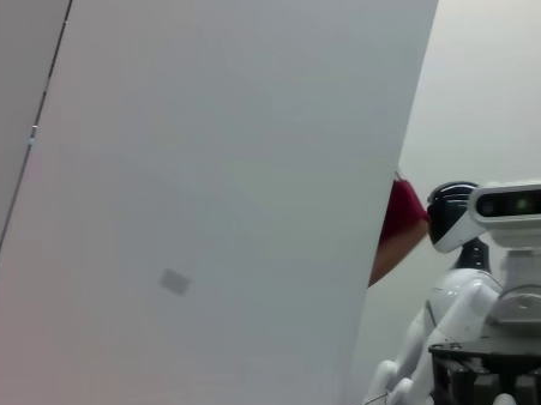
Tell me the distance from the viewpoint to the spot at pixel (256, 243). 790 millimeters
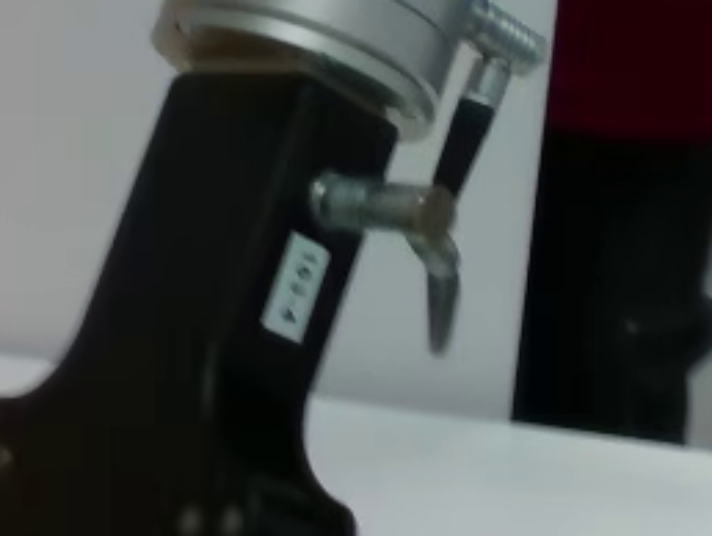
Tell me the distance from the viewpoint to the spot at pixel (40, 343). 843 millimeters
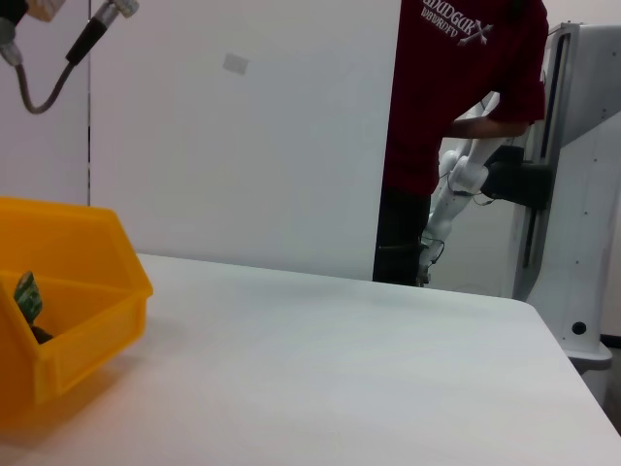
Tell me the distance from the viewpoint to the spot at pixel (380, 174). 766 millimeters
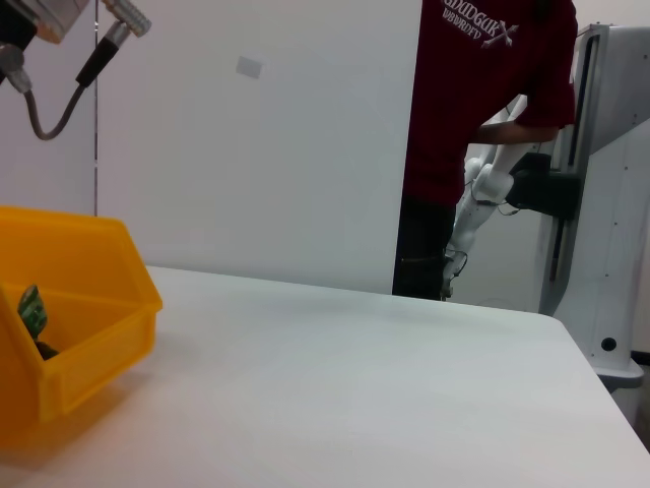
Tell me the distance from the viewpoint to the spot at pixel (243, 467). 373 millimeters
